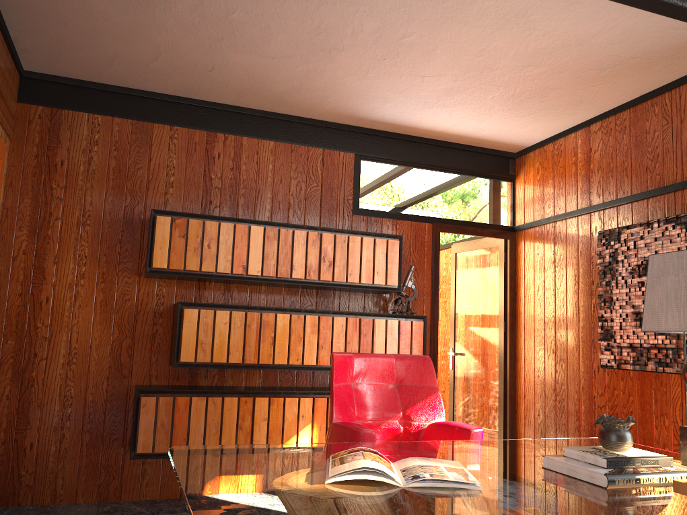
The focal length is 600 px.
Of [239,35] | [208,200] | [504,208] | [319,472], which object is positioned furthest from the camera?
[504,208]

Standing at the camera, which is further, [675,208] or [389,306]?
[389,306]

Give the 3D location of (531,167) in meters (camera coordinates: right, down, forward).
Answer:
(1.47, -0.71, 4.66)

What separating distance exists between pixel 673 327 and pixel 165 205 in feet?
9.82

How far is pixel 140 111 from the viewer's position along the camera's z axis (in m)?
3.89

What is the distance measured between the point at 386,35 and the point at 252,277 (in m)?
1.63

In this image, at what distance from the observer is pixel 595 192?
13.1ft

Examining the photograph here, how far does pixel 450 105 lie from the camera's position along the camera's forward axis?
12.9ft

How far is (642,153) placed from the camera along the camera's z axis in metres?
3.64

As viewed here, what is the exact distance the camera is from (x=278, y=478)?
164 cm

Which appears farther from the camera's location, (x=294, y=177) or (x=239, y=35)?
(x=294, y=177)

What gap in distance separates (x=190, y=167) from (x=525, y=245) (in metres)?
2.58

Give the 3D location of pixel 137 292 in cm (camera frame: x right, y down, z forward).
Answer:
(-130, 22, 376)

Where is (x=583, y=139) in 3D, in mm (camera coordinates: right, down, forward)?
(1661, -819, 4140)

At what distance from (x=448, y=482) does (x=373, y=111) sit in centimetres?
296

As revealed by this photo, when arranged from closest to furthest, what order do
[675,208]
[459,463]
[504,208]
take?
[459,463] < [675,208] < [504,208]

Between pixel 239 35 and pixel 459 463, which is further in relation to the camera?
pixel 239 35

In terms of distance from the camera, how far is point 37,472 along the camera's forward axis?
346cm

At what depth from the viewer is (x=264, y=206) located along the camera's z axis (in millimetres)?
4101

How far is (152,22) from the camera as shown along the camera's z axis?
303 centimetres

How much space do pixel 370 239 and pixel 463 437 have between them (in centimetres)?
167

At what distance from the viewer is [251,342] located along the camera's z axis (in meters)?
3.65

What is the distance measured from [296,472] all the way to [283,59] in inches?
95.1
